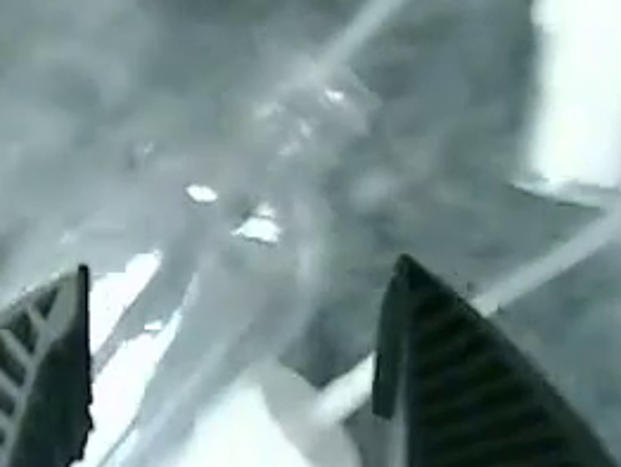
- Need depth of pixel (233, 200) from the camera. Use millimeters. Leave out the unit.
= 175
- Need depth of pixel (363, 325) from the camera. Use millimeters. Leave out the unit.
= 178
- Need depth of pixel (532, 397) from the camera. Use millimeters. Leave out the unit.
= 108
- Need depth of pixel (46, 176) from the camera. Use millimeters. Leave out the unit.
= 175
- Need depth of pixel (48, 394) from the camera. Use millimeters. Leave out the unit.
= 112
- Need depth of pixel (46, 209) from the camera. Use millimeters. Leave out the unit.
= 176
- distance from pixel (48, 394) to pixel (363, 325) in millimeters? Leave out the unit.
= 76
